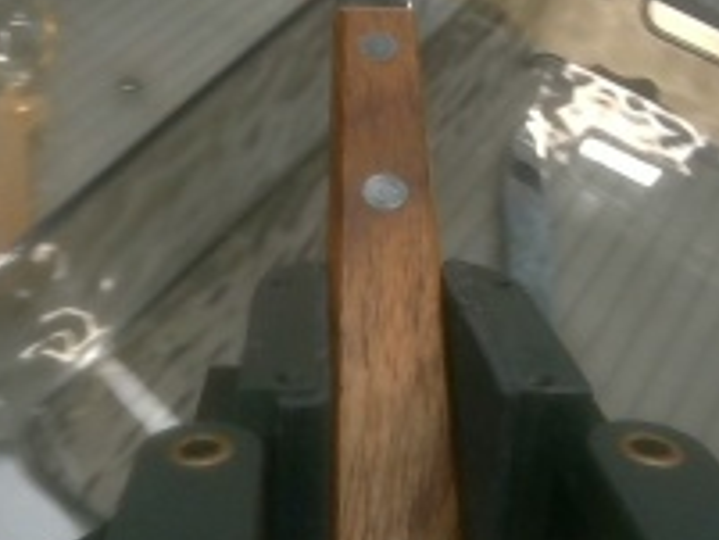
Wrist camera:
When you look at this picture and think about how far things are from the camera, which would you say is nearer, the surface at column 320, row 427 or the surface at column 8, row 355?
Of the surface at column 320, row 427 and the surface at column 8, row 355, the shallower in depth is the surface at column 320, row 427.
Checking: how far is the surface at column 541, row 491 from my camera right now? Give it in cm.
From where the picture was taken, the surface at column 541, row 491 is about 7.5cm away.
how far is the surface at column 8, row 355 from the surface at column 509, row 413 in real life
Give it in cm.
A straight line from the surface at column 509, row 413 to the surface at column 8, row 355 would be 14.3cm long.
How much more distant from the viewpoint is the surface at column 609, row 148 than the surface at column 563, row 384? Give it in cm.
In this image, the surface at column 609, row 148 is behind the surface at column 563, row 384 by roughly 23.2cm.
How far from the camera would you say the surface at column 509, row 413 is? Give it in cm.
The distance between the lens and the surface at column 509, row 413 is 7.3cm.
